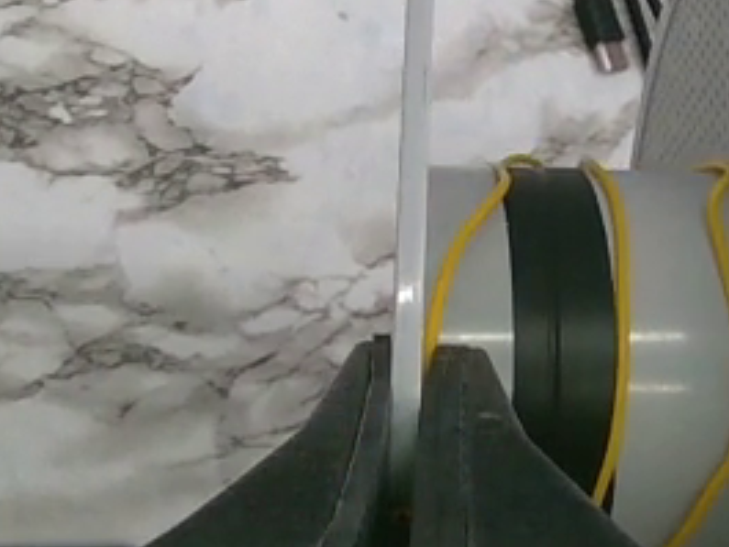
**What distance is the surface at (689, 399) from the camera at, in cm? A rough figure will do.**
18 centimeters or so.

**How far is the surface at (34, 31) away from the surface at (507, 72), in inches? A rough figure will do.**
I get 8 inches.

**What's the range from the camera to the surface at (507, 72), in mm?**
Roughly 498 millimeters from the viewpoint.

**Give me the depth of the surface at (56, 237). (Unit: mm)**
Roughly 399 millimeters from the viewpoint.

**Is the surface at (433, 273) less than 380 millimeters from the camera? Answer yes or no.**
Yes

